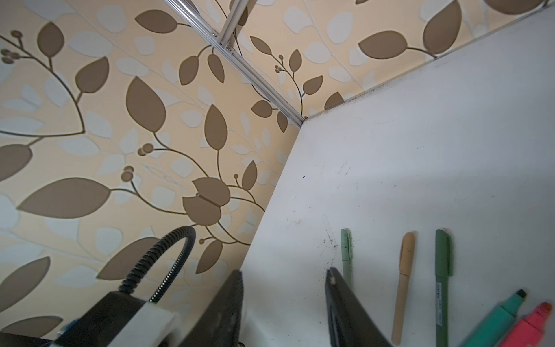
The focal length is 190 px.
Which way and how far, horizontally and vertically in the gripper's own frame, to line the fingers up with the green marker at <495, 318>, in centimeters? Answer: Right by 21.9 centimeters, down by 13.0 centimeters.
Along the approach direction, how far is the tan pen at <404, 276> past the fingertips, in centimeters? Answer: 12.5 centimeters.
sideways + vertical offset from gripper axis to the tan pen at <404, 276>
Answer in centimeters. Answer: Right by 17.4 centimeters, down by 16.4 centimeters.
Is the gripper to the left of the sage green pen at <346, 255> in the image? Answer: Yep.
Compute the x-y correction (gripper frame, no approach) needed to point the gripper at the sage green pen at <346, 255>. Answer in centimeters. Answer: Right by 11.7 centimeters, down by 20.5 centimeters.
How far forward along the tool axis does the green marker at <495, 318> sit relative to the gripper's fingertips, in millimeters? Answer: 55 millimeters.
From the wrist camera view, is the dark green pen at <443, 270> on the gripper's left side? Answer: Nope.
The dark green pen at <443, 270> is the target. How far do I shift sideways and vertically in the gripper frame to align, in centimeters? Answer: Right by 20.4 centimeters, down by 13.0 centimeters.
